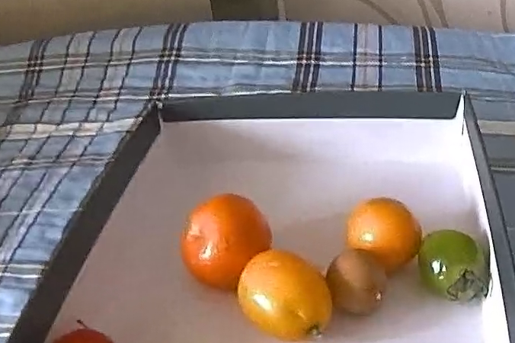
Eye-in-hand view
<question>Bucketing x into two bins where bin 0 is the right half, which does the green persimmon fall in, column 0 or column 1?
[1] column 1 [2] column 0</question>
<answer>[2]</answer>
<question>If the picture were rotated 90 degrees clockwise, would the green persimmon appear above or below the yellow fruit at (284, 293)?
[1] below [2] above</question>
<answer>[1]</answer>
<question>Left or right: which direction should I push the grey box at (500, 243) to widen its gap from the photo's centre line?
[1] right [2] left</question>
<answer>[1]</answer>
